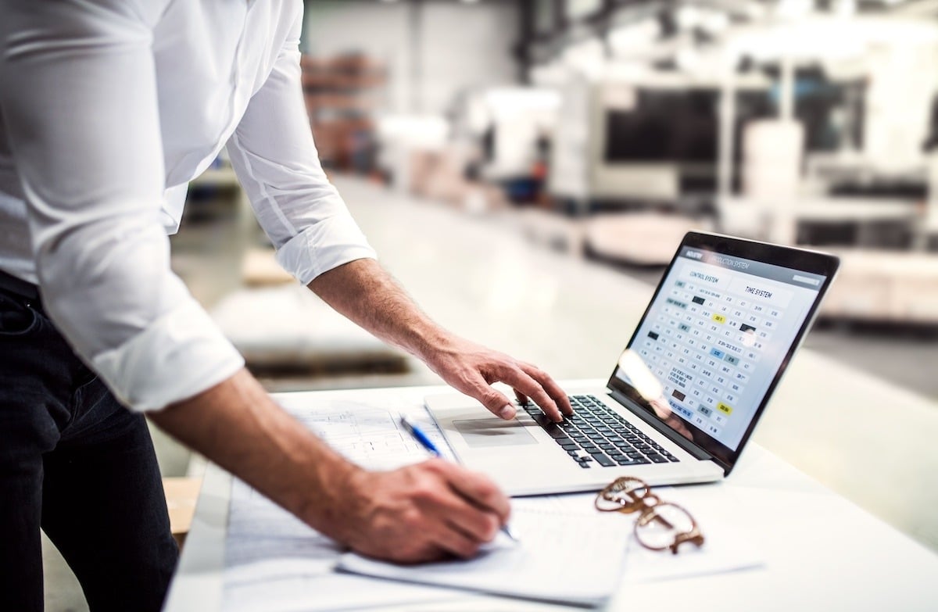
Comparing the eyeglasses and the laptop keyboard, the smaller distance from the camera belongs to the eyeglasses.
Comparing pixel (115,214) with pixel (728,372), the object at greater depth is pixel (728,372).
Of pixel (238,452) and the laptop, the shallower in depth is pixel (238,452).
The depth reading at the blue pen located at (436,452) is 98.4 cm.
